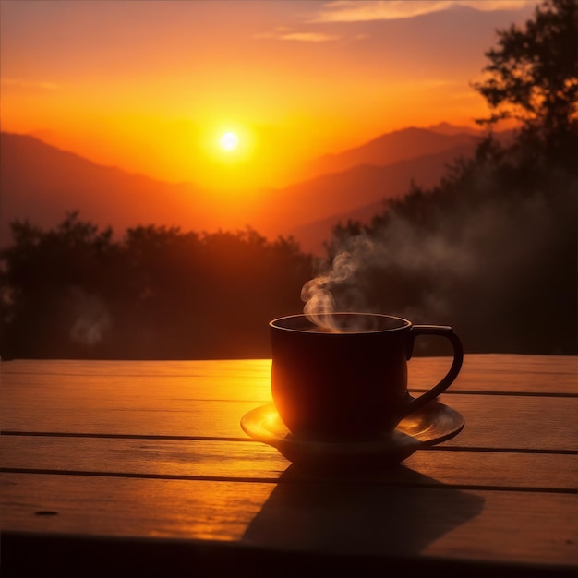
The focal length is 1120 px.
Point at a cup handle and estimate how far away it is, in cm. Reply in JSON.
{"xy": [450, 373], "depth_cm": 72.0}
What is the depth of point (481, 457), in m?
0.739
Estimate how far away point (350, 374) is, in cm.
70.4
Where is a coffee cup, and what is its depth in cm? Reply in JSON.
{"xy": [348, 374], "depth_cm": 70.4}
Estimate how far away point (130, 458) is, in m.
0.742
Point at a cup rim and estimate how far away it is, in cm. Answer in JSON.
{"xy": [341, 313], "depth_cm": 78.2}
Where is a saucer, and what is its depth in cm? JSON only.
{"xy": [357, 452], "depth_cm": 68.2}
